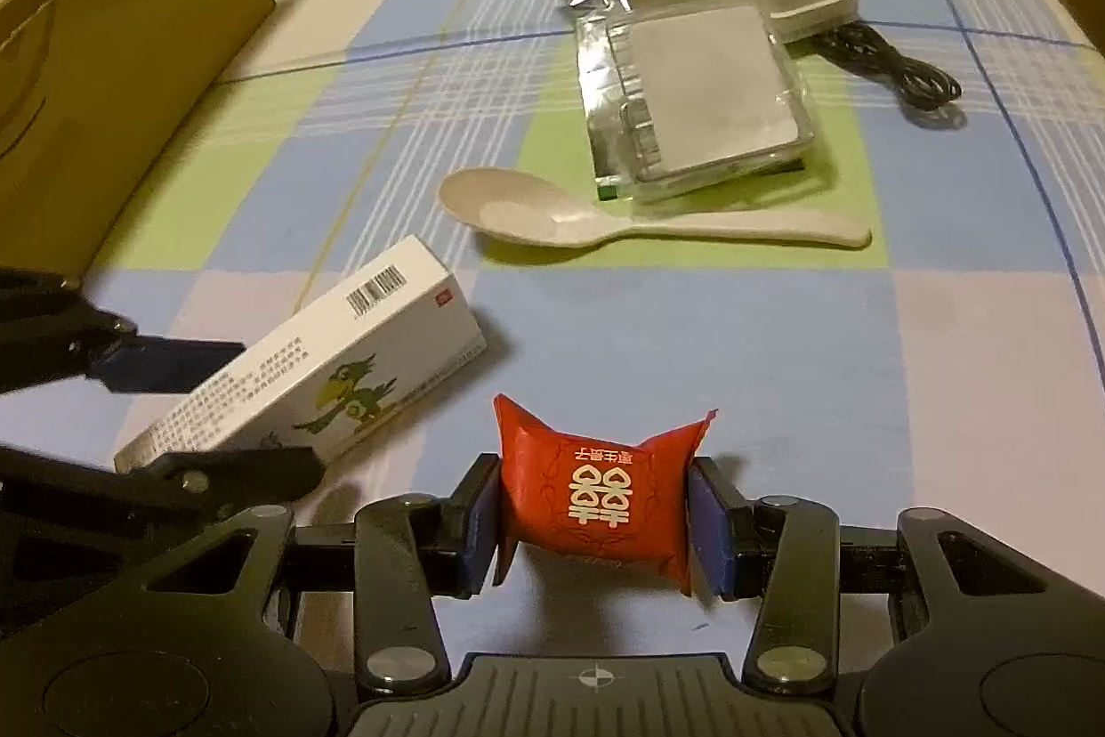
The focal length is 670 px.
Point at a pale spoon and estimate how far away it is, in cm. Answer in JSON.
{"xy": [597, 222], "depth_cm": 24.9}
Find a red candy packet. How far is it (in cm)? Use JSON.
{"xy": [597, 488], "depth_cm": 13.5}
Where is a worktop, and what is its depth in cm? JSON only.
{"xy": [996, 365], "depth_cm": 18.8}
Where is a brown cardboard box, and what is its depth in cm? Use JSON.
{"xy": [81, 78], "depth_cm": 27.7}
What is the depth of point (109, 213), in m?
0.315
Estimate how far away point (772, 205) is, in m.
0.246
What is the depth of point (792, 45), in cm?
30.9
